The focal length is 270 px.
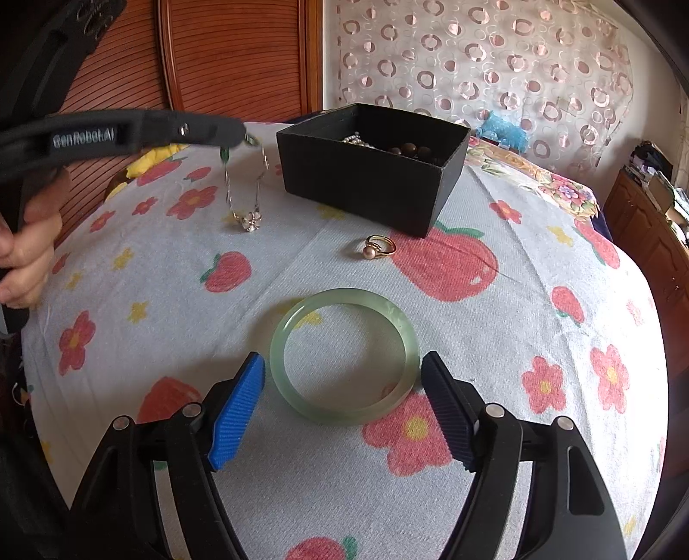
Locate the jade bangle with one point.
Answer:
(345, 358)

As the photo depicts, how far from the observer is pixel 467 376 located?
118 mm

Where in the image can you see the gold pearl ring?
(379, 249)

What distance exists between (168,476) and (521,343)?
0.202 m

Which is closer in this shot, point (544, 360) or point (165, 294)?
point (544, 360)

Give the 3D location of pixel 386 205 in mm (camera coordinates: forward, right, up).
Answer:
(172, 30, 58)

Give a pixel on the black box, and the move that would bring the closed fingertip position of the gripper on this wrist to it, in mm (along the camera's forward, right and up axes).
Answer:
(370, 172), offset (31, 17, 113)

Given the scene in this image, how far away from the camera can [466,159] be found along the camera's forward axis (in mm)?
936

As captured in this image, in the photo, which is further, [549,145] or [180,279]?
[549,145]

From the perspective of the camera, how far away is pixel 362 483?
89 mm

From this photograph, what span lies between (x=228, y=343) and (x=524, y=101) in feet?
7.017

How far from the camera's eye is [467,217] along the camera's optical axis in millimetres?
198

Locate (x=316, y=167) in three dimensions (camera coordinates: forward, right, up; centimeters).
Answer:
(17.9, -1.9, 9.0)

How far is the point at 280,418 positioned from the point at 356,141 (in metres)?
0.251

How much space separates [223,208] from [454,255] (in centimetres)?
19.0

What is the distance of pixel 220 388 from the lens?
0.086m

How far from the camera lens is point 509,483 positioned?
0.138 ft

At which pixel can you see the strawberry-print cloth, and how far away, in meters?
(431,496), 0.083 meters

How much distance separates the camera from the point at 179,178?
0.845ft

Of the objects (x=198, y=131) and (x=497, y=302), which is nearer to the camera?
(x=198, y=131)

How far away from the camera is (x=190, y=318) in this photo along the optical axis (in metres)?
0.138
